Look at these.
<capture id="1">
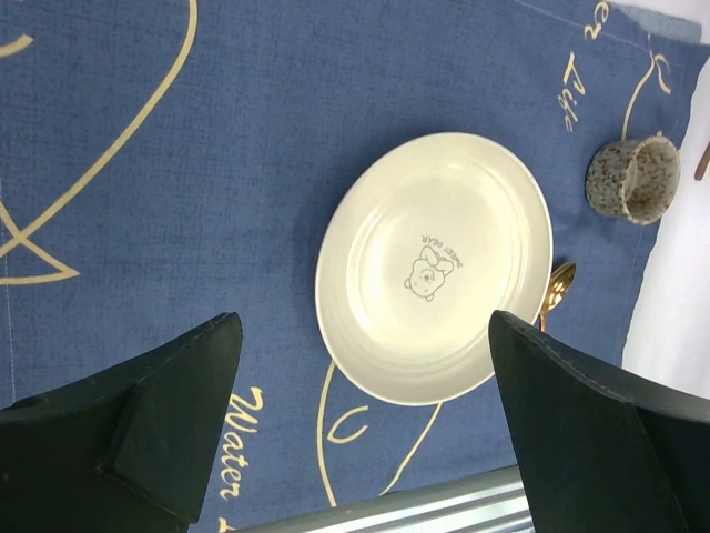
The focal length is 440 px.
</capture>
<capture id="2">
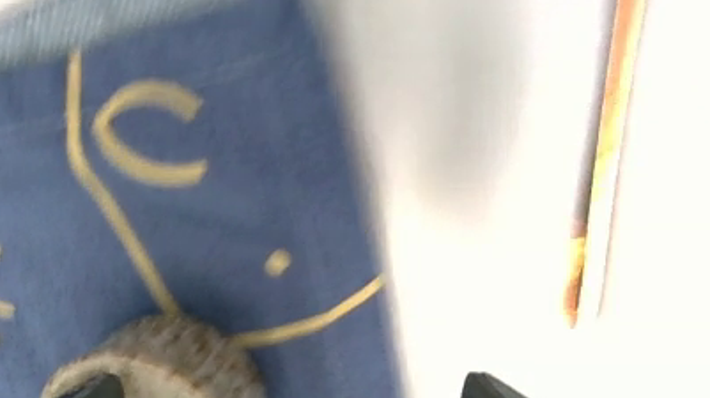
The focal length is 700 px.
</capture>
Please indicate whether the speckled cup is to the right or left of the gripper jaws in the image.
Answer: left
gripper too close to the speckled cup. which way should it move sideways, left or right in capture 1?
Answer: left
